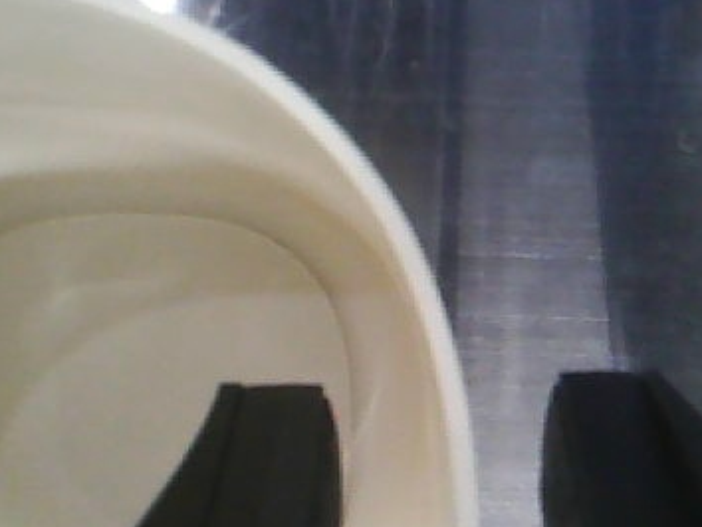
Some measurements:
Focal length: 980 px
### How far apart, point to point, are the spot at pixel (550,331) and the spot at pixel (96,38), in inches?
Somewhere around 4in.

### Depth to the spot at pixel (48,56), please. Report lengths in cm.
Looks like 13cm.

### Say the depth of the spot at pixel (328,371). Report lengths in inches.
Around 7in.

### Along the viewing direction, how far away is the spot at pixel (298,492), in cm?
It's about 9cm away.

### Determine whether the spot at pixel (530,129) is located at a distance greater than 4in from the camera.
Yes.

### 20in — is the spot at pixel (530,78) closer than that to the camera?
Yes.

